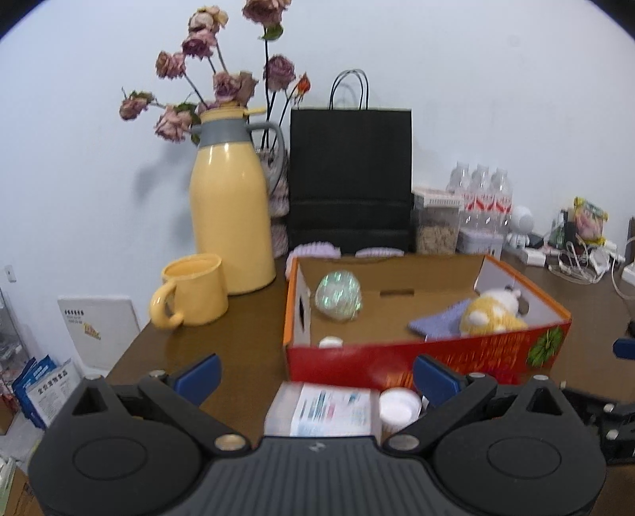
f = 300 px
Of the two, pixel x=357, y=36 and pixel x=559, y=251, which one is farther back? pixel x=559, y=251
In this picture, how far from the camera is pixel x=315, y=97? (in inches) 23.0
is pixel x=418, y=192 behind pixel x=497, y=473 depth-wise yes
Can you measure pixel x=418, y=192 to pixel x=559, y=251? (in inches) 20.6
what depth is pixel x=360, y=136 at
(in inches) 20.9
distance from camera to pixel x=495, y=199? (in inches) 24.6
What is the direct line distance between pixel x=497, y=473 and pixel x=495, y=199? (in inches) 29.8
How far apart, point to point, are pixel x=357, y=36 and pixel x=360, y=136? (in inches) 11.7
